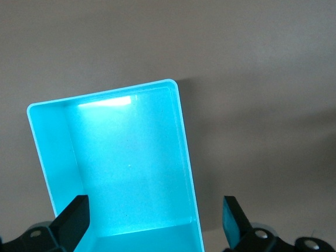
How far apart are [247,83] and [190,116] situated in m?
0.13

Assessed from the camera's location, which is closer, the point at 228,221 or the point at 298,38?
the point at 228,221

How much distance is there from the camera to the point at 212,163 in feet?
1.55

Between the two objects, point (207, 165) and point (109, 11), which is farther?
point (207, 165)

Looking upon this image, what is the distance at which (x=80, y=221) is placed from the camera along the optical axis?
14.0cm

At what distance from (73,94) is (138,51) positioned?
0.15 meters

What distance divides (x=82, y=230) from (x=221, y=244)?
447 millimetres

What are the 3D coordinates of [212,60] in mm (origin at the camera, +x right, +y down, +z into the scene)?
(87, -127, 437)

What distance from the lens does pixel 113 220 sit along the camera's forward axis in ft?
1.62

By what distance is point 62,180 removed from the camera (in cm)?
41.7

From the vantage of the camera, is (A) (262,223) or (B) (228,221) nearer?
(B) (228,221)

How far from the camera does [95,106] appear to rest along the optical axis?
45.1cm

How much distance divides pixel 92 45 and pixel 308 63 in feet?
1.38

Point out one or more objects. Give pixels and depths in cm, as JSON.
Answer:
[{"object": "blue container", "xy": [51, 156], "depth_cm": 39.4}]

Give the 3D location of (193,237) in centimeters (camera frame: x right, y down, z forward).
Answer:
(5.1, 22.2, 45.2)

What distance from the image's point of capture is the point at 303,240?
0.10 meters

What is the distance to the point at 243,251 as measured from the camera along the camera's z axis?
9.4cm

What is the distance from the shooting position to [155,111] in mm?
453
